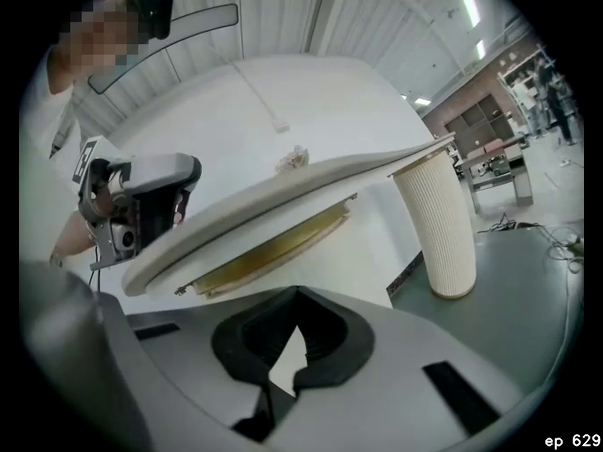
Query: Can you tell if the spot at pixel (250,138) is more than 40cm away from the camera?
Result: Yes.
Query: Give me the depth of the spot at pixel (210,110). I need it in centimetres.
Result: I'd estimate 69.9cm.
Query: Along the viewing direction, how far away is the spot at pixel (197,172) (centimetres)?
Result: 11.2cm.
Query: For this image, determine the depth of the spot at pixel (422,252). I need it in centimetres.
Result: It's about 83.2cm away.
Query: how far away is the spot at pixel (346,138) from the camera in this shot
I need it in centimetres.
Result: The depth is 83.5cm.
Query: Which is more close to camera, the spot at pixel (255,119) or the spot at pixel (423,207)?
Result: It's the spot at pixel (423,207).
